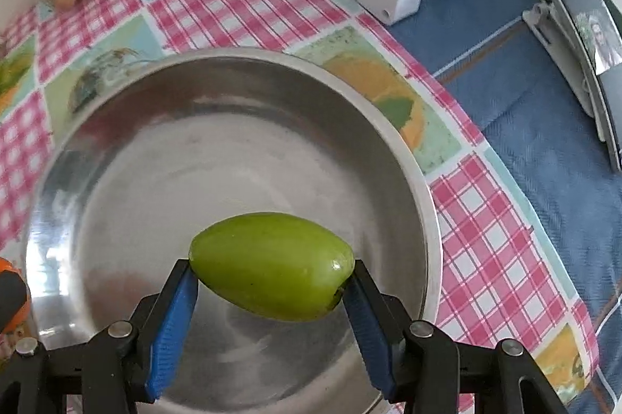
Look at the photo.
The breadth of the green fruit at <278, 265> is about 1.4 inches.
At full length, the green fruit at <278, 265> measures close to 2.0 inches.
Measured in 3D, the distance from the steel bowl at <210, 136> to the green fruit at <278, 265> is 4.6 inches.
The steel bowl appears at a camera distance of 7.6 inches.
